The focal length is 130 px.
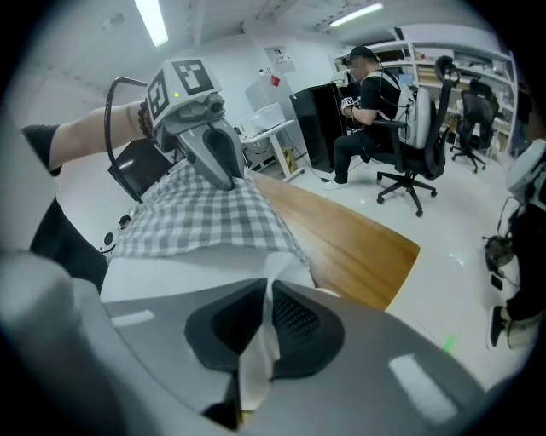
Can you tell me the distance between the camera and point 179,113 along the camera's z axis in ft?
0.44

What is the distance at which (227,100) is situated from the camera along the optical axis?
1.63 metres

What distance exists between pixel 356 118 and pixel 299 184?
99.4 centimetres

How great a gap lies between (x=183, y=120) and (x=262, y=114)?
1.42 m

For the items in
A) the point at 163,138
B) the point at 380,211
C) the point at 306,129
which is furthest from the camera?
the point at 306,129

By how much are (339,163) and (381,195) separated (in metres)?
0.47

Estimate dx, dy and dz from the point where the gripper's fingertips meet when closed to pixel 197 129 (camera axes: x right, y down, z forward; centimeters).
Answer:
(-10.5, -18.3, 5.8)

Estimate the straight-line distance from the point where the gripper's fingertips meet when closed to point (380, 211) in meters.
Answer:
1.21

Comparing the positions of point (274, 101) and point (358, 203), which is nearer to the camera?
point (358, 203)

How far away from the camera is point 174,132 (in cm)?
14.2

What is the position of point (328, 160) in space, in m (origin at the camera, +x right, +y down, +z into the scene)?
(0.693, -0.640, 1.417)

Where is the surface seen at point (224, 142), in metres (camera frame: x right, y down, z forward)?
(-0.081, -0.127, 0.208)

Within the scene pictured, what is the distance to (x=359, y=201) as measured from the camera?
1062 mm

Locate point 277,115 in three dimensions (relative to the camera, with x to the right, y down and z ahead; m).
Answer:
(0.082, -1.126, 1.280)

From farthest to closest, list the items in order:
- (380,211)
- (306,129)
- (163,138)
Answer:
(306,129), (380,211), (163,138)

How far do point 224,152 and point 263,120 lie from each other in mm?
1377

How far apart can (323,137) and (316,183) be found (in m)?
0.53

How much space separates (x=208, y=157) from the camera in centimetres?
17.3

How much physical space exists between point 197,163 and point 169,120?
0.255 ft

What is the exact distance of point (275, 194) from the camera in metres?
0.40

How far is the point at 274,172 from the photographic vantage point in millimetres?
2179

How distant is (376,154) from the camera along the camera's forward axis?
2.560 feet

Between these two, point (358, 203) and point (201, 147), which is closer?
point (201, 147)

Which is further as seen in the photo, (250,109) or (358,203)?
(250,109)

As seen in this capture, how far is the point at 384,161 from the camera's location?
0.76m

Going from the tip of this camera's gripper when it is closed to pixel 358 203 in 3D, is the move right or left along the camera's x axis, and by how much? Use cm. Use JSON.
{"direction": "right", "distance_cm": 80.4}
